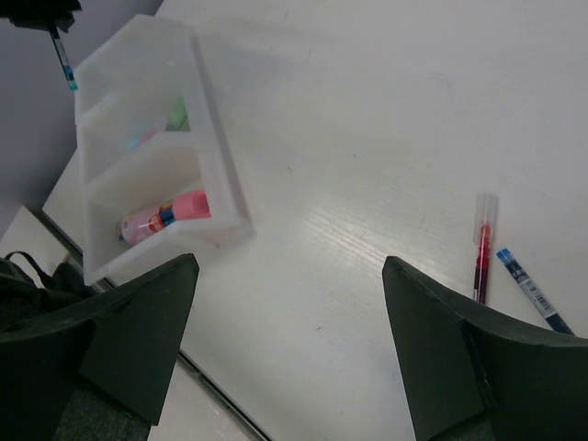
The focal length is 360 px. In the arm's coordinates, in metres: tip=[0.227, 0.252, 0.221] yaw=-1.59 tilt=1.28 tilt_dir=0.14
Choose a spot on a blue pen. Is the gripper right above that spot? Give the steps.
Blue pen: pixel (519, 275)
Going straight down, the gripper lands at: (402, 313)
Offset right in the image ~ 0.095 m
Offset up in the image ~ 0.024 m
Image right, in the arm's axes = (cos(yaw), sin(yaw)) = (cos(-1.59), sin(-1.59)) = (-0.019, -1.000)
Image up, in the arm's axes = (-sin(yaw), cos(yaw)) = (1.000, -0.019)
Move = offset right * image right + offset up * image up = 0.095 * (-0.019, -1.000) + 0.024 * (1.000, -0.019) = (0.022, -0.095) m
New position = tip + move = (0.227, 0.252) + (0.022, -0.095) = (0.249, 0.157) m
Length of the move = sqrt(0.022**2 + (-0.095)**2) = 0.098 m
Lined up (within 0.02 m)? 0.098 >= 0.02, so no
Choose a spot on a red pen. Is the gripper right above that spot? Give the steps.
Red pen: pixel (487, 204)
Going straight down, the gripper lands at: (402, 313)
Offset right in the image ~ 0.081 m
Offset up in the image ~ 0.088 m
Image right, in the arm's axes = (cos(yaw), sin(yaw)) = (cos(-1.59), sin(-1.59)) = (-0.019, -1.000)
Image up, in the arm's axes = (-sin(yaw), cos(yaw)) = (1.000, -0.019)
Move = offset right * image right + offset up * image up = 0.081 * (-0.019, -1.000) + 0.088 * (1.000, -0.019) = (0.086, -0.083) m
New position = tip + move = (0.227, 0.252) + (0.086, -0.083) = (0.313, 0.169) m
Length of the move = sqrt(0.086**2 + (-0.083)**2) = 0.120 m
Lined up (within 0.02 m)? 0.120 >= 0.02, so no
